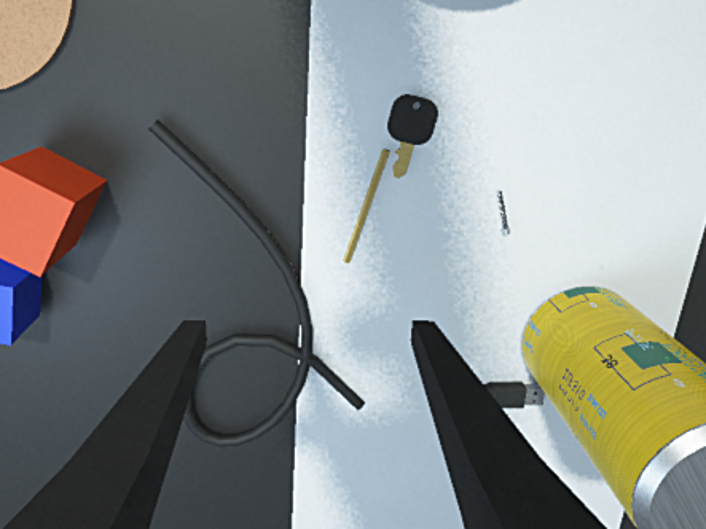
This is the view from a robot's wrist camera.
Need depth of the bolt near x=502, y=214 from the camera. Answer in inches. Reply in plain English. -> The z-distance from the camera to the bolt near x=502, y=214 is 11.5 inches.
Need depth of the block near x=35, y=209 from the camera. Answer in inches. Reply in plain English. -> The z-distance from the camera to the block near x=35, y=209 is 9.3 inches.
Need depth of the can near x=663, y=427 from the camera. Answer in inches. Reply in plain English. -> The z-distance from the camera to the can near x=663, y=427 is 8.5 inches.
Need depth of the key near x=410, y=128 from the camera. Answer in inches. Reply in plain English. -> The z-distance from the camera to the key near x=410, y=128 is 10.7 inches.
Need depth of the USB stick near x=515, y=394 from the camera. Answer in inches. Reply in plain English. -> The z-distance from the camera to the USB stick near x=515, y=394 is 13.0 inches.
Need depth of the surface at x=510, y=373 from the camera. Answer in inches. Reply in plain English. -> The z-distance from the camera to the surface at x=510, y=373 is 13.2 inches.
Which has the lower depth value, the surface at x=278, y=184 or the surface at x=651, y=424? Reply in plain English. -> Comparing the surface at x=278, y=184 with the surface at x=651, y=424, the nearer to the camera is the surface at x=651, y=424.
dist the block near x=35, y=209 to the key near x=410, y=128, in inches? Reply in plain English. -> The distance separating the block near x=35, y=209 and the key near x=410, y=128 is roughly 6.9 inches.
